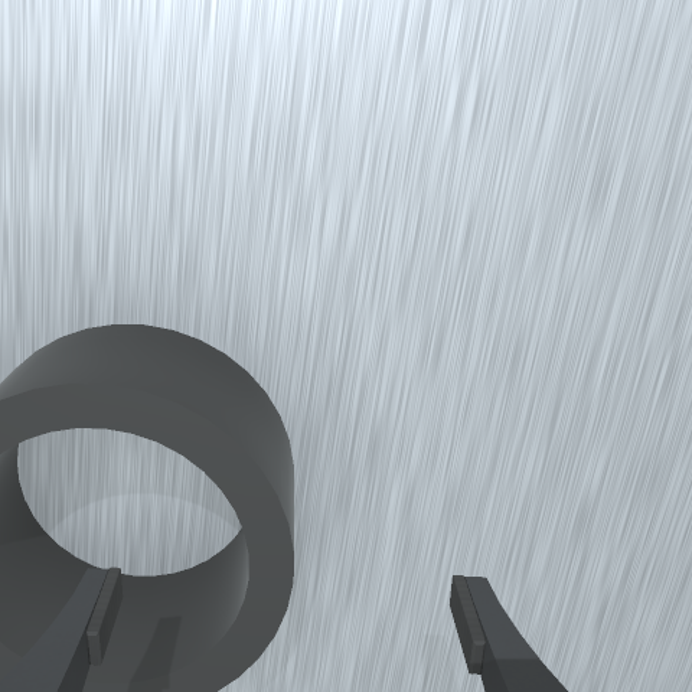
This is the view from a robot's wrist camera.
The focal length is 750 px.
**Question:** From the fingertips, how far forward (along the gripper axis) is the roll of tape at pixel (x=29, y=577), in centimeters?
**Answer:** Approximately 5.6cm.

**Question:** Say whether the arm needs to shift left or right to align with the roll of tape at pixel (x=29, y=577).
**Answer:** The answer is left.

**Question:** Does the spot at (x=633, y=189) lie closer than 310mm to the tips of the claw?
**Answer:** Yes

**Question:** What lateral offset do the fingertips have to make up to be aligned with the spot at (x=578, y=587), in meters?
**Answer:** 0.096m to the right.

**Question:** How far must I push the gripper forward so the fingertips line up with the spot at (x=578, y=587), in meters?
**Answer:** Approximately 0.077m.

